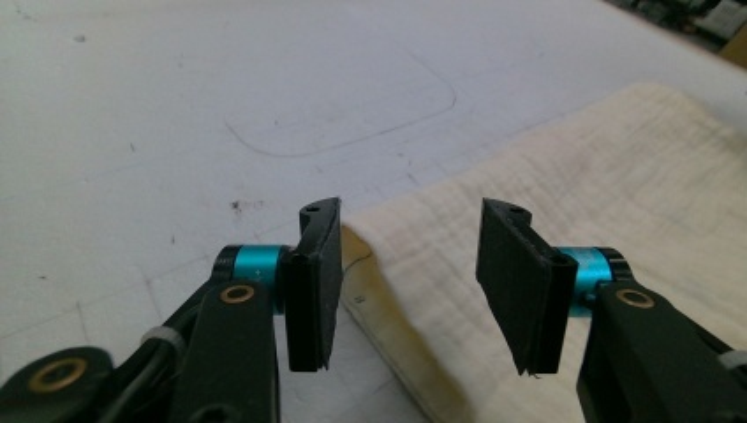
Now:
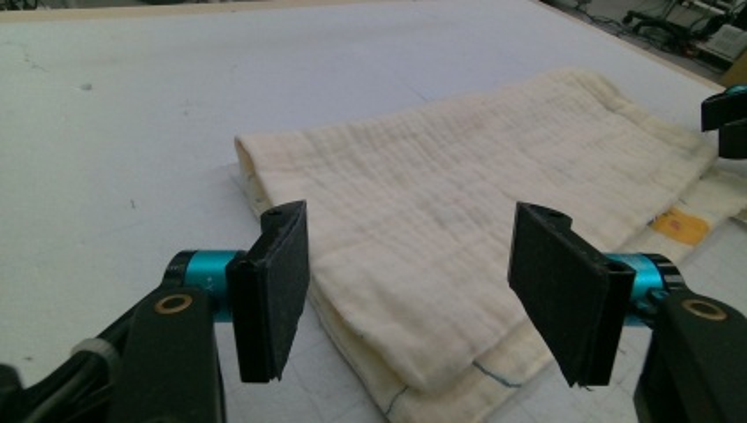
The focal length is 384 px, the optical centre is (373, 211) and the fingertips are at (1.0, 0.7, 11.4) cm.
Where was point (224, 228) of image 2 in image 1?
[222, 170]
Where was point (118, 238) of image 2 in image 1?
[120, 177]
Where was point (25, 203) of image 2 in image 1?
[28, 144]
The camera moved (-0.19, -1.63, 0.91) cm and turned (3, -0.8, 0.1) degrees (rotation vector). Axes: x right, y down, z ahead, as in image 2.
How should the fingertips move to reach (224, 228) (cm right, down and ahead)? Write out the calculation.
In image 1: (222, 170)
Lens distortion: small
Without the rotation = (222, 170) rotated by (-3, 0.8, -0.1) degrees = (229, 191)
Shift in y = 191 - 228 = -37 px
Pixels from centre = 191 - 211 = -20 px
Depth = (focal length · move down - pixels from centre · move ahead) / shift = (384 · (-1.63) - (-20) · 0.91) / (-37) = (-625.92 - (-18.2)) / (-37) = -607.72 / (-37) = 16.4 cm
Right of the camera = (x - centre x) · depth / focal length = (224 - 373) · 16.4 / 384 = -6.4 cm
Down from the camera = (y - centre y) · depth / focal length = (228 - 211) · 16.4 / 384 = 0.7 cm
Offset = (right, down, depth) - fingertips = (-6.4, 0.7, 16.4) - (1.0, 0.7, 11.4) = (-7.4, 0.0, 5.0) cm
Between the fingers? no
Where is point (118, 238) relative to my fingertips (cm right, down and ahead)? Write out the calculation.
In image 1: (120, 177)
Lens distortion: small
Without the rotation = (120, 177) rotated by (-3, 0.8, -0.1) degrees = (128, 198)
Shift in y = 198 - 238 = -40 px
Pixels from centre = 198 - 211 = -13 px
Depth = (focal length · move down - pixels from centre · move ahead) / shift = (384 · (-1.63) - (-13) · 0.91) / (-40) = (-625.92 - (-11.83)) / (-40) = -614.09 / (-40) = 15.4 cm
Right of the camera = (x - centre x) · depth / focal length = (118 - 373) · 15.4 / 384 = -10.2 cm
Down from the camera = (y - centre y) · depth / focal length = (238 - 211) · 15.4 / 384 = 1.1 cm
Offset = (right, down, depth) - fingertips = (-10.2, 1.1, 15.4) - (1.0, 0.7, 11.4) = (-11.2, 0.4, 4.0) cm
Between the fingers? no
